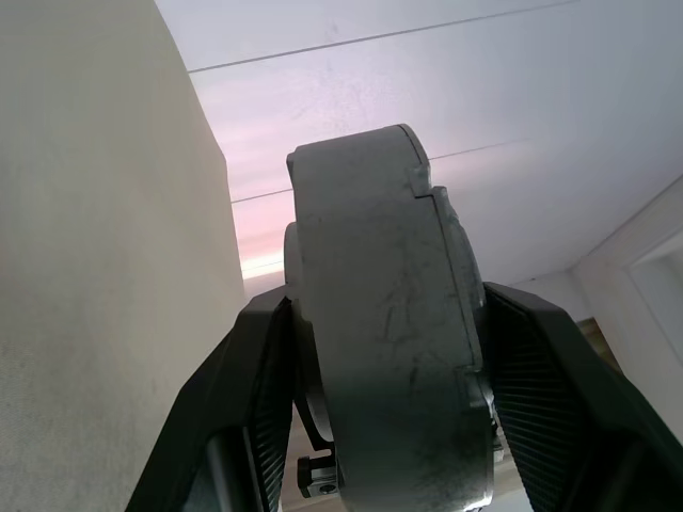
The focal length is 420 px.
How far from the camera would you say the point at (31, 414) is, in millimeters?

170 millimeters

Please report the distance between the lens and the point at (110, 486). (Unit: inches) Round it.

8 inches

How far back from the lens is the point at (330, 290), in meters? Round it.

0.08 meters

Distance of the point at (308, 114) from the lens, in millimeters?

861 millimeters

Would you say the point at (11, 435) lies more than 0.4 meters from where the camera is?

No

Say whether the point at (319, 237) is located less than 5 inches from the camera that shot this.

Yes

